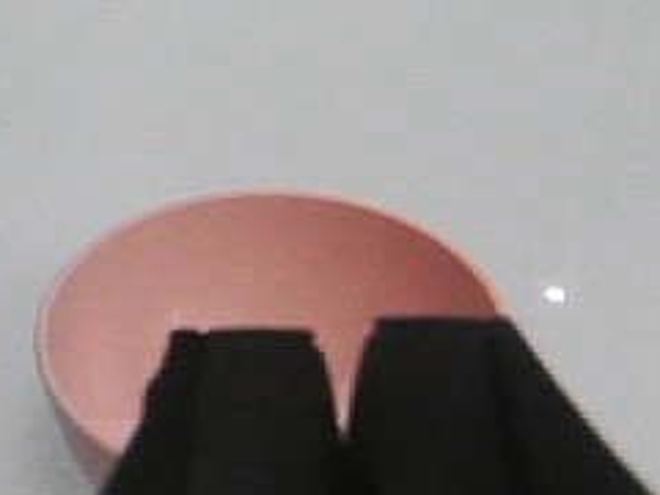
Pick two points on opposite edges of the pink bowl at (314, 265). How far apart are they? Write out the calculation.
True size ≈ 13.4 cm
Edge pixels: (39, 366), (463, 257)
Apparent size = √((463 - 39)² + (366 - 257)²) = 438 px
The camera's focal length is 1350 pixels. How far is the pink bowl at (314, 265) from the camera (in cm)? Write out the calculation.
Distance from the camera = focal length · true size / apparent size = 1350 · 13.4 / 438 = 41.3 cm
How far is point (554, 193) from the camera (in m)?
0.571
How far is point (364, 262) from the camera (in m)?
0.438
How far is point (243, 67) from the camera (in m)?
0.657
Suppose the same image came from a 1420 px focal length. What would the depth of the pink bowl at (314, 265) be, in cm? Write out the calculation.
Distance from the camera = focal length · true size / apparent size = 1420 · 13.4 / 438 = 43.4 cm
